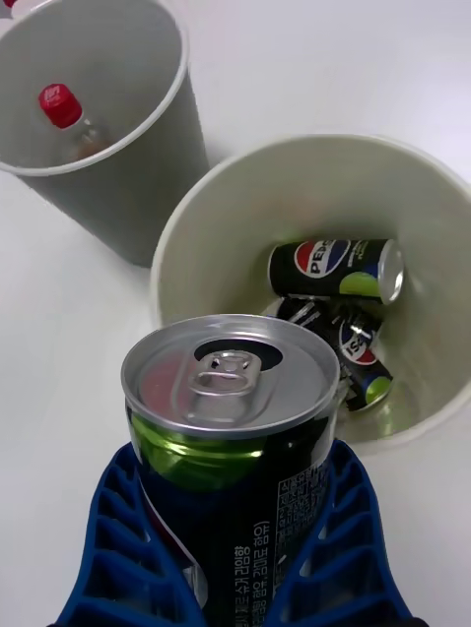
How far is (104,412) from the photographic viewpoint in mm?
454

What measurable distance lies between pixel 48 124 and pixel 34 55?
6.6 cm

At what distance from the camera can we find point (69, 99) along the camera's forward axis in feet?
1.137

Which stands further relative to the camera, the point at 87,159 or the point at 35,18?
the point at 35,18

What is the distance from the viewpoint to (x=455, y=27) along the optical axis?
0.552 metres

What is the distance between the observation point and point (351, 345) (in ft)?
1.200

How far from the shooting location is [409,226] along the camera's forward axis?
28.8 centimetres

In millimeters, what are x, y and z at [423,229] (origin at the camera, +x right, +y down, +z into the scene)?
(134, -60, 278)

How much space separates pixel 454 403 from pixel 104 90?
457 millimetres

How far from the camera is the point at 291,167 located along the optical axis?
0.941ft

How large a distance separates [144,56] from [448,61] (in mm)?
420

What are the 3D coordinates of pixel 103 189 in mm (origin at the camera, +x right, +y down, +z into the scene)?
(-113, -107, 331)

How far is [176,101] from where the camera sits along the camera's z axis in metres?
0.315

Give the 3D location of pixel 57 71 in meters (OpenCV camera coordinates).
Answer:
(-0.186, -0.253, 0.400)

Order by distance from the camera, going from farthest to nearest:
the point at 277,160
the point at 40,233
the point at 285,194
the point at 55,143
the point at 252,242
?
the point at 40,233, the point at 55,143, the point at 252,242, the point at 285,194, the point at 277,160

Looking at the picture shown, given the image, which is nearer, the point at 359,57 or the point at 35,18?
the point at 35,18

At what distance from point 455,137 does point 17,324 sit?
24.42 inches

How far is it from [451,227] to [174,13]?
287 mm

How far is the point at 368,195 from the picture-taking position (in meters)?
0.292

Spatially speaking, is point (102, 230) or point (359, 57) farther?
point (359, 57)

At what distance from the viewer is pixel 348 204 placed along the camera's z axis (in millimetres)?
309

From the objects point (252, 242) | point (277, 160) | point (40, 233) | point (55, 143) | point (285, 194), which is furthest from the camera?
point (40, 233)

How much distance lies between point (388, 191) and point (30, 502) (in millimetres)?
483
